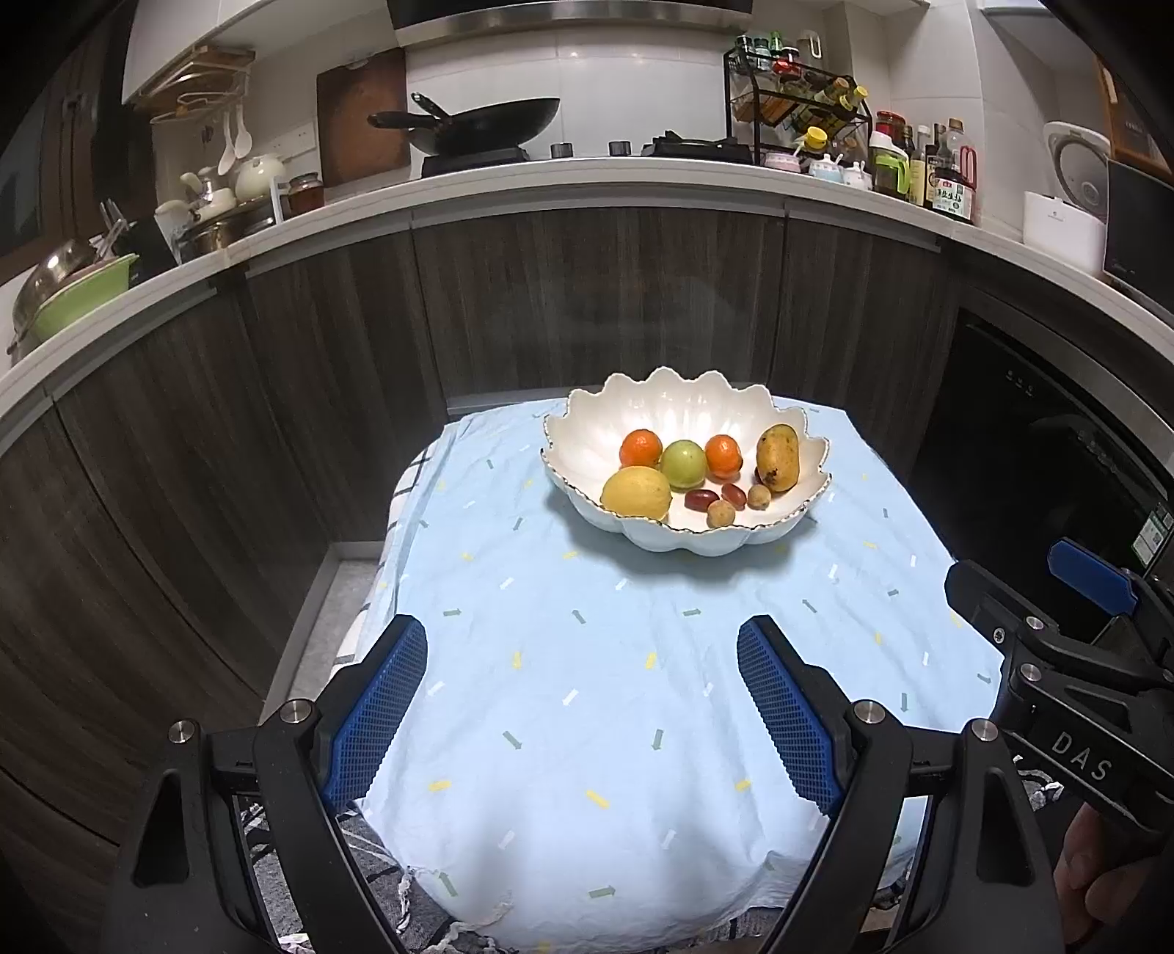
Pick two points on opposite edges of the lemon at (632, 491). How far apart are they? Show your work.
Real size: about 5.9 cm
Edge pixels: (603, 488), (671, 495)
Size in pixels = sqrt((671 - 603)^2 + (495 - 488)^2) = 68 px
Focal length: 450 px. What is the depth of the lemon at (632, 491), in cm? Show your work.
Depth = focal length * real size / size in pixels = 450 * 5.9 / 68 = 39.0 cm
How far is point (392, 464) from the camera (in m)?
0.842
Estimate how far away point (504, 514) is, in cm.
43.5
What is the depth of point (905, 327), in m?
0.660
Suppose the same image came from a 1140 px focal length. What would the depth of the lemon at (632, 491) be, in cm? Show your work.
Depth = focal length * real size / size in pixels = 1140 * 5.9 / 68 = 98.9 cm
